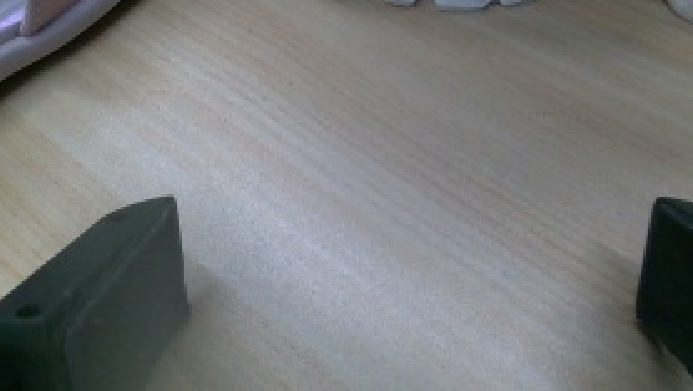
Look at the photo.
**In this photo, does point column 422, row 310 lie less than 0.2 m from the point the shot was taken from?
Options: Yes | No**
Yes

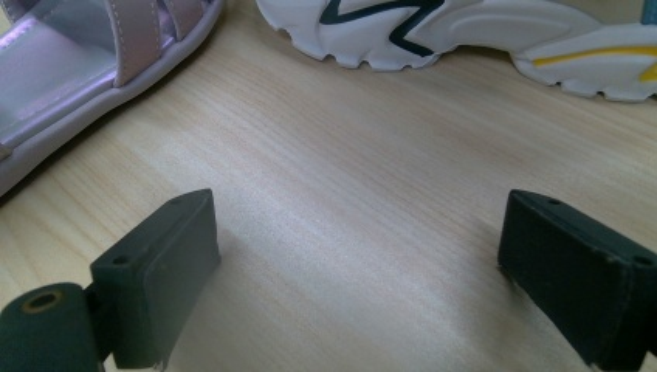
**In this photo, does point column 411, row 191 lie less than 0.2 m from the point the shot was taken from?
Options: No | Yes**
Yes

